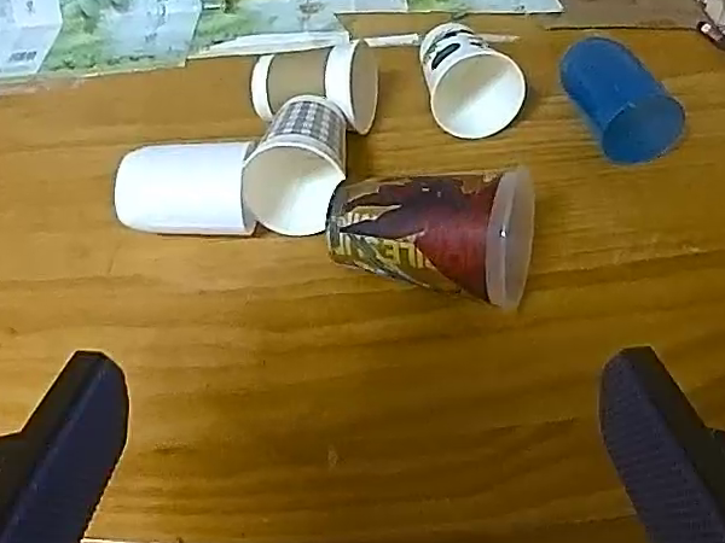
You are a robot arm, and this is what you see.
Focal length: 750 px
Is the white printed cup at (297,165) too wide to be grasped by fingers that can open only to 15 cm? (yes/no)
no
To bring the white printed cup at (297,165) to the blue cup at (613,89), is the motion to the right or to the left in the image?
right
